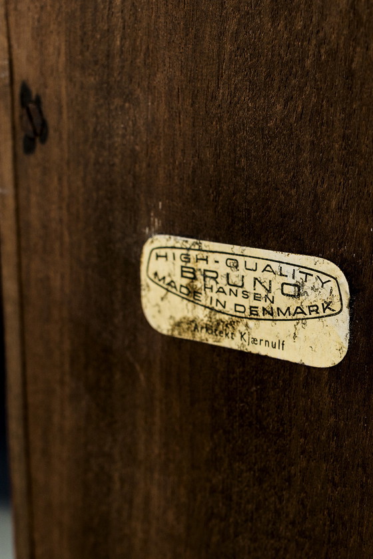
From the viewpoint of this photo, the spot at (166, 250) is 16.2 centimetres away.
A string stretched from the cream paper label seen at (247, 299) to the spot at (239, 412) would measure 2.3 centimetres.
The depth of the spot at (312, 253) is 14.7 centimetres.
